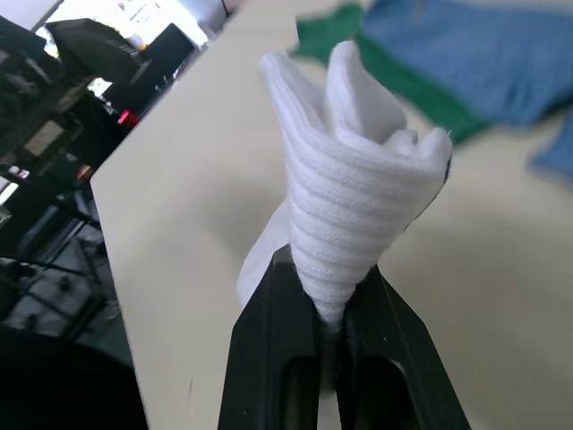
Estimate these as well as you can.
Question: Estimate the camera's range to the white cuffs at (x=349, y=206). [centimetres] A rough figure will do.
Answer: 6 centimetres

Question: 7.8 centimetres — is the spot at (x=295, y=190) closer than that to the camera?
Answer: Yes

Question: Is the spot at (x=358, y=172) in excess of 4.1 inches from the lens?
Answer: No

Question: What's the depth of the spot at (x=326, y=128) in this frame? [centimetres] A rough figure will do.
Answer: 6 centimetres

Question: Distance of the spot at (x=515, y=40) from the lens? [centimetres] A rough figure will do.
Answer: 24 centimetres

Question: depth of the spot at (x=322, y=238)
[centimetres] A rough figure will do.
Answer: 6 centimetres

